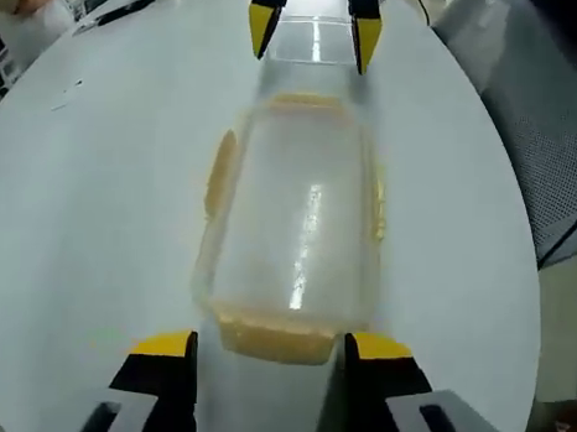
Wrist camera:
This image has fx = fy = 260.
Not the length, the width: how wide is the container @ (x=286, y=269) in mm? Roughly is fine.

roughly 115 mm

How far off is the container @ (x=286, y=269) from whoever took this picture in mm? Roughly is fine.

155 mm or so.

